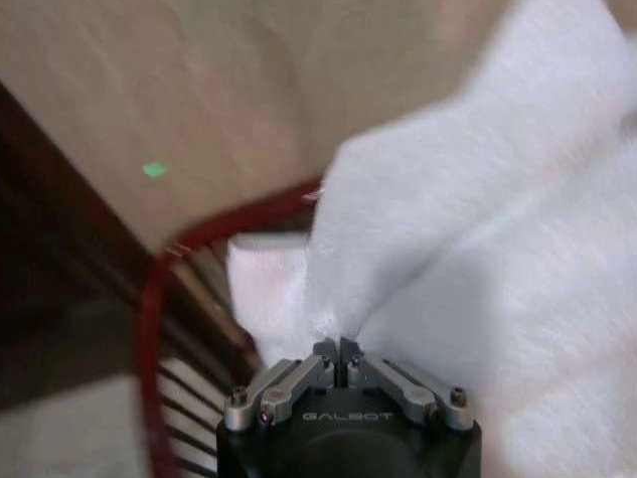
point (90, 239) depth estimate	27 cm
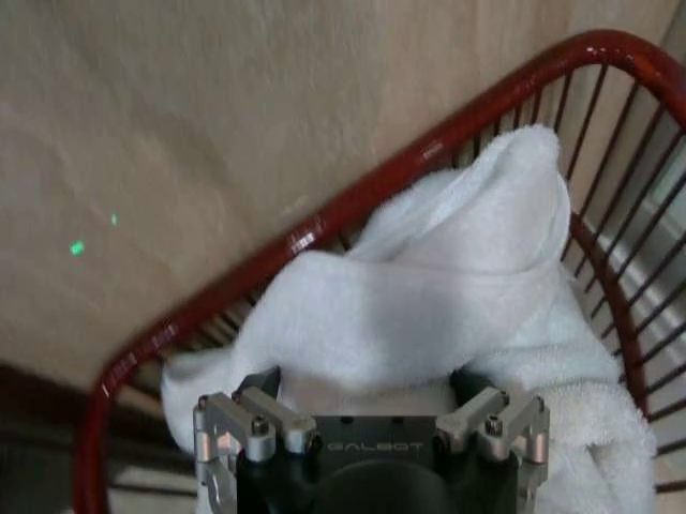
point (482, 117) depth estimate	22 cm
